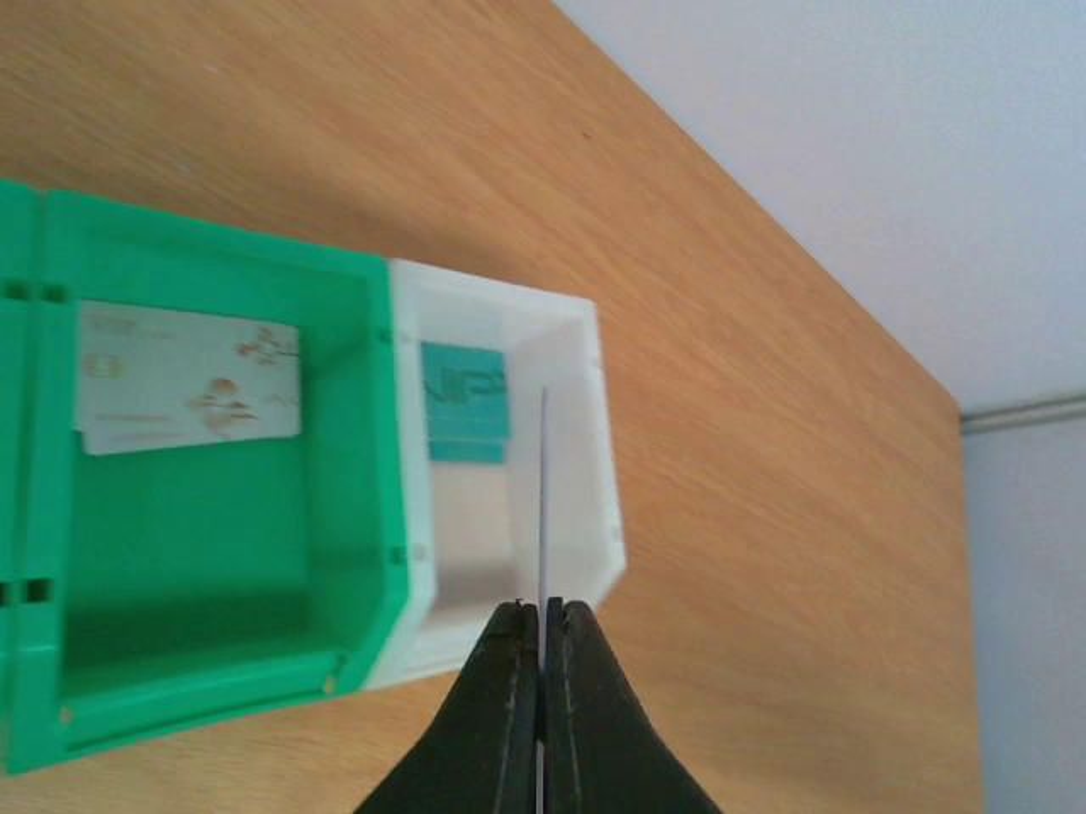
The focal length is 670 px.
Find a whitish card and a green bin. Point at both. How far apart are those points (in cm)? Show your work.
Whitish card: at (187, 377), depth ≈ 28.6 cm
Green bin: at (204, 543), depth ≈ 28.3 cm
Difference in the image plane ≈ 7.2 cm
Depth difference = 28.6 - 28.3 = 0.3 cm
Total distance = sqrt(difference in the image plane^2 + depth difference^2) = sqrt(7.2^2 + 0.3^2) = 7.2 cm
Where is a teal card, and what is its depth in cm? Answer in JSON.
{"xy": [464, 399], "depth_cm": 37.2}
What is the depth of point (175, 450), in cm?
28.3
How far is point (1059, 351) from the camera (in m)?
0.76
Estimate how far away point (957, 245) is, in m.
0.65
